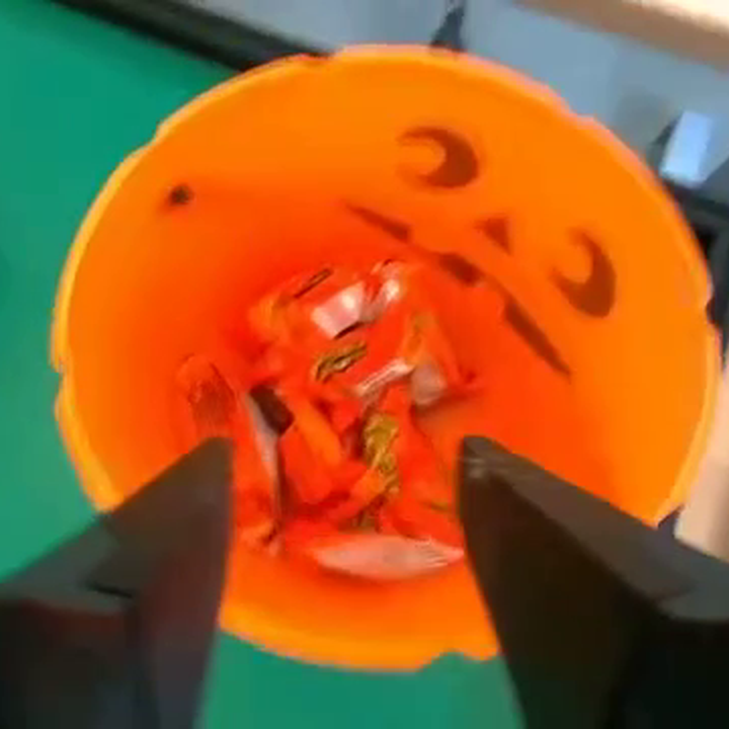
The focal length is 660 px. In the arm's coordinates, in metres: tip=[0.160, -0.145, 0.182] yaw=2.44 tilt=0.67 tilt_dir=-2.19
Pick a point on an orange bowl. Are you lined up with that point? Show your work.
Orange bowl: pixel (134, 304)
Going straight down, the gripper lands at: (336, 529)
Gap right in the picture ≈ -0.066 m
Gap up in the picture ≈ 0.069 m
Picture right, in the arm's axes = (cos(yaw), sin(yaw)) = (cos(2.44), sin(2.44)) = (-0.764, 0.645)
Picture up, in the arm's axes = (-sin(yaw), cos(yaw)) = (-0.645, -0.764)
Move = gap right × picture right + gap up × picture up = -0.066 × (-0.764, 0.645) + 0.069 × (-0.645, -0.764) = (0.006, -0.095) m
Goal = tip + move = (0.160, -0.145) + (0.006, -0.095) = (0.166, -0.240) m
Length of the move = √(0.006² + (-0.095)²) = 0.095 m
Lined up (within 0.02 m)? 0.095 ≥ 0.02, so no
